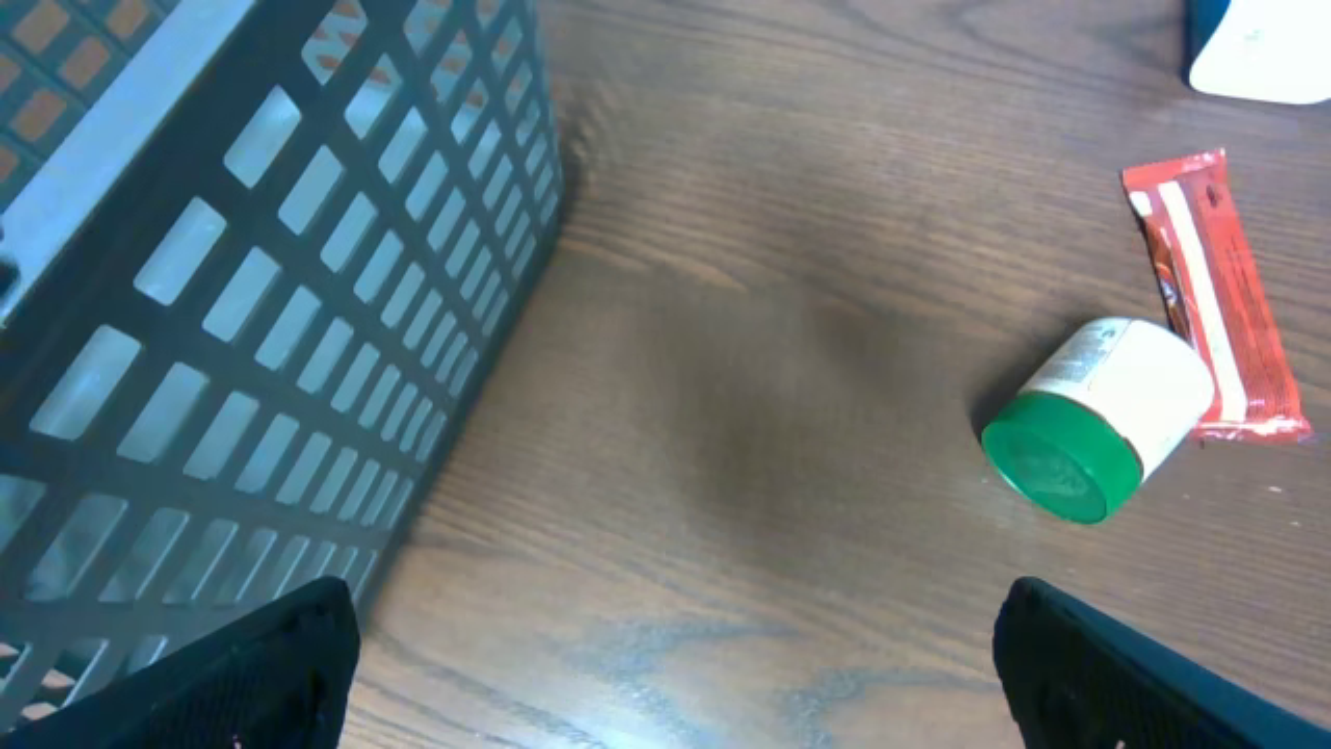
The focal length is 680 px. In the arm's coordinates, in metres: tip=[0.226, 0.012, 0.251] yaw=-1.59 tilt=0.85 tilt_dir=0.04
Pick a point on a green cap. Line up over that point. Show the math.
Green cap: pixel (1055, 450)
Spot straight below the gripper: (697, 642)
Gap right in the image ≈ 0.162 m
Gap up in the image ≈ 0.080 m
Image right, in the arm's axes = (cos(yaw), sin(yaw)) = (cos(-1.59), sin(-1.59)) = (-0.019, -1.000)
Image up, in the arm's axes = (-sin(yaw), cos(yaw)) = (1.000, -0.019)
Move = gap right × image right + gap up × image up = 0.162 × (-0.019, -1.000) + 0.080 × (1.000, -0.019) = (0.077, -0.164) m
New position = tip + move = (0.226, 0.012) + (0.077, -0.164) = (0.303, -0.152) m
Length of the move = √(0.077² + (-0.164)²) = 0.181 m
Lined up before the move (within 0.02 m)? 0.181 ≥ 0.02, so no
